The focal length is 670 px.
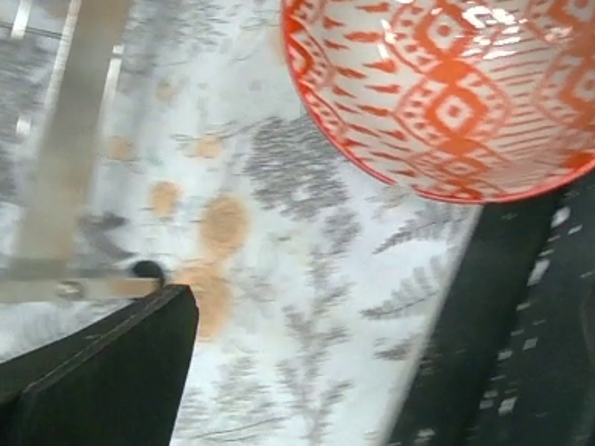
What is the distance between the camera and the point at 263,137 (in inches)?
13.38

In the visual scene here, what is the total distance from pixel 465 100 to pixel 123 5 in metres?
0.17

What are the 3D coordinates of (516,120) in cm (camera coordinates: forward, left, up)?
(22.0, -7.5, 3.5)

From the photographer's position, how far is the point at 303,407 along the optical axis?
0.32 m

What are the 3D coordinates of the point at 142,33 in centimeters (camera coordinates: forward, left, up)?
(37.8, 8.3, 10.3)

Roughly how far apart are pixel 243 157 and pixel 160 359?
0.724 ft

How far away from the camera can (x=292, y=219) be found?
330 mm

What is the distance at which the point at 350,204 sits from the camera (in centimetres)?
31.6

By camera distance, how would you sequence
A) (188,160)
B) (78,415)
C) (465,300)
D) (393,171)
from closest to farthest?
(78,415) < (393,171) < (465,300) < (188,160)

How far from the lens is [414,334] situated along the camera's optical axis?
299mm

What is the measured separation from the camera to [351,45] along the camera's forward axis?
8.75 inches

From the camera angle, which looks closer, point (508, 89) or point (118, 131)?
point (508, 89)

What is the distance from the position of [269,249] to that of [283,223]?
0.049ft

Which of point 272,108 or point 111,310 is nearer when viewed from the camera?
point 272,108

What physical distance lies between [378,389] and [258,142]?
134mm

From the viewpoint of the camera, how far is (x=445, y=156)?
217 mm

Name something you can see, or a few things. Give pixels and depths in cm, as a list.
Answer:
- bowl (488, 13): 22.9 cm

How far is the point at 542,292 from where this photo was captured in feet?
0.89
